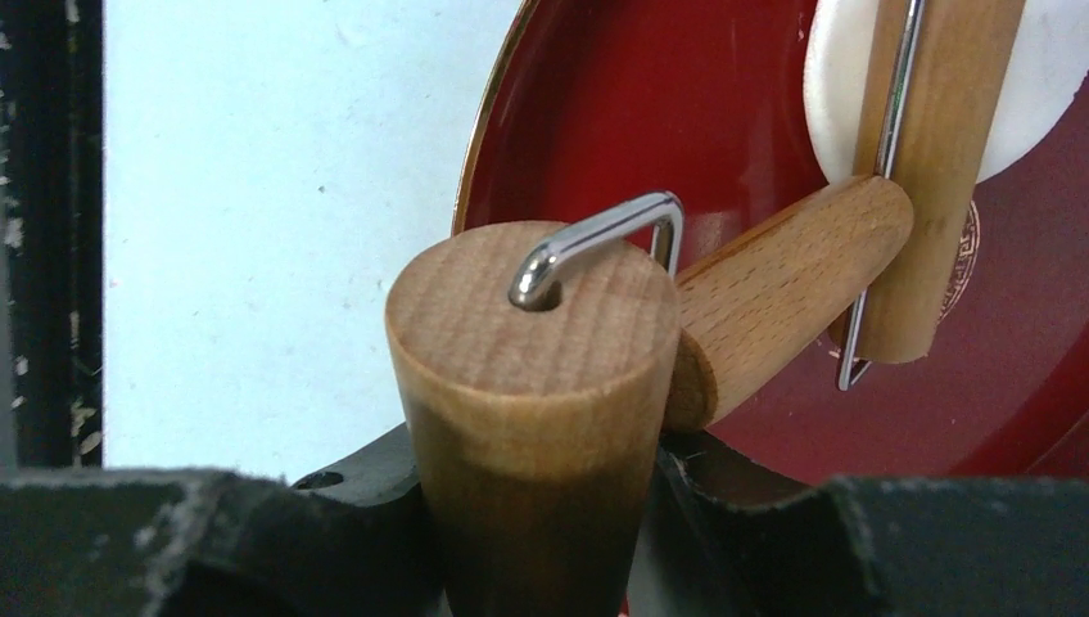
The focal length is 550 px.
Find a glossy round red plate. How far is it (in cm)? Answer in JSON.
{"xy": [645, 97], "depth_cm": 15.3}
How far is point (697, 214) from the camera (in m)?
0.168
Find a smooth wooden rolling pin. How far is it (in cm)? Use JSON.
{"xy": [958, 70], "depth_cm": 13.6}
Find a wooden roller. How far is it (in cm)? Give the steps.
Position in the image: (766, 292)
Edge pixels: (729, 245), (811, 341)
Size in pixels = √((811 − 729)² + (341 − 245)²) = 126 px
Real size ≈ 2.8 cm
Depth = focal length × real size / size in pixels = 550 × 2.8 / 126 = 12.2 cm
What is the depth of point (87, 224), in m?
0.139
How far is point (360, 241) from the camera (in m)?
0.154
